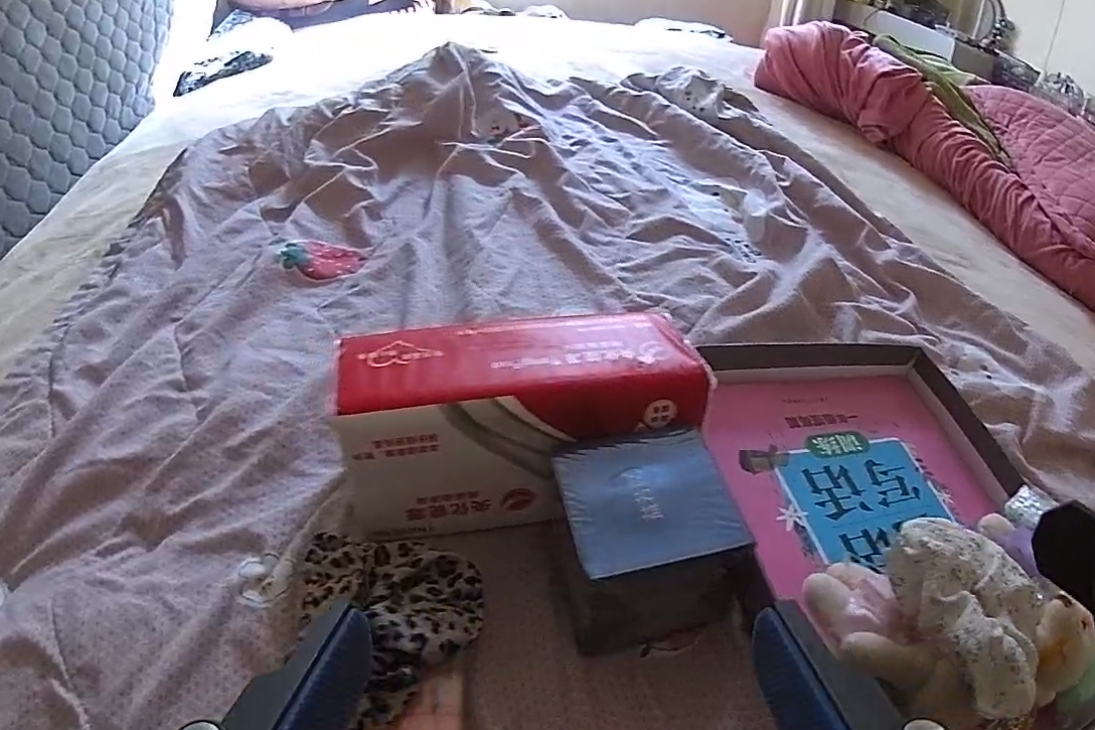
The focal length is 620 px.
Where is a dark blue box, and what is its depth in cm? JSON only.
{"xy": [653, 548], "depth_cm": 24.4}
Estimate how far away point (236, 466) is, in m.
0.316
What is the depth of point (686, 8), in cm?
242.6
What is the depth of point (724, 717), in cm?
25.6
